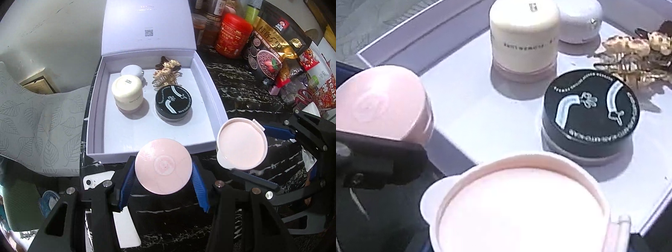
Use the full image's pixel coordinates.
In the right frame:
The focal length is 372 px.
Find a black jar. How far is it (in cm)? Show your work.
Location: (590, 111)
Opposite edges: (543, 97), (633, 133)
Apparent span = √((633 − 543)² + (133 − 97)²) = 97 px
Physical span ≈ 6.5 cm
Distance from the camera = focal length × physical span / apparent span = 372 × 6.5 / 97 = 24.9 cm
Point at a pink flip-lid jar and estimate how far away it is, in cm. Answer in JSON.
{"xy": [521, 244], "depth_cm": 11.3}
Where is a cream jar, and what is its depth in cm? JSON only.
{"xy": [524, 36], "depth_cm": 25.6}
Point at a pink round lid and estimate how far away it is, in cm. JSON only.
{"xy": [385, 105], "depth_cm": 14.8}
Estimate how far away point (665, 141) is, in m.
0.273
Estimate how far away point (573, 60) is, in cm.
31.7
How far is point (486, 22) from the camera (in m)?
0.334
